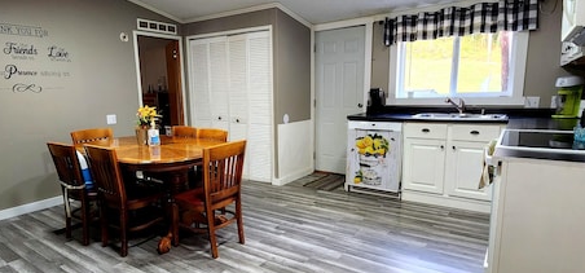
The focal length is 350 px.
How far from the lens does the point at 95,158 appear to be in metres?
2.39

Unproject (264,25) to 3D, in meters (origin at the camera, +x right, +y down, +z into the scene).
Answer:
(-0.34, -1.30, 4.17)

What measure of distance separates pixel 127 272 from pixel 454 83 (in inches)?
149

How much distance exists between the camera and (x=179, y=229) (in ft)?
9.10

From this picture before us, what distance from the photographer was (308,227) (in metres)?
3.08

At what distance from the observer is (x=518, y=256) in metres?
1.67

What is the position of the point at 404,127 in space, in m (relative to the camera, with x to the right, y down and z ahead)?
(1.13, -0.09, 3.72)

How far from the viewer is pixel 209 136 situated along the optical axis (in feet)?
11.0

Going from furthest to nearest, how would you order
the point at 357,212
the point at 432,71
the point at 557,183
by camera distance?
the point at 432,71
the point at 357,212
the point at 557,183

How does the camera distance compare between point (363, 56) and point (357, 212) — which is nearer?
point (357, 212)

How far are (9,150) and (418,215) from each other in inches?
158

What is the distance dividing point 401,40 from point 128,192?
3.33m

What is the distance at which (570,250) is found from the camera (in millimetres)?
1586

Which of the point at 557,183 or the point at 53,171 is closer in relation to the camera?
the point at 557,183

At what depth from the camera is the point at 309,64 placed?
15.9ft

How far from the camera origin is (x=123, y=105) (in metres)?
4.14

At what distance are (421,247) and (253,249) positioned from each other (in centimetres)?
126

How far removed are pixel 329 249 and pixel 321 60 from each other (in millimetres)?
2922

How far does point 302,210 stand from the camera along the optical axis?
11.5 feet

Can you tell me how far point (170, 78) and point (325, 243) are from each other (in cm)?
346

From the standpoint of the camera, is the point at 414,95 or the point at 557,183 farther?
the point at 414,95

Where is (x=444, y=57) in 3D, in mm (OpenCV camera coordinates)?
(1692, -881, 4168)

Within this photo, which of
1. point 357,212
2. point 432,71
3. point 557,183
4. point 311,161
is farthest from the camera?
point 311,161
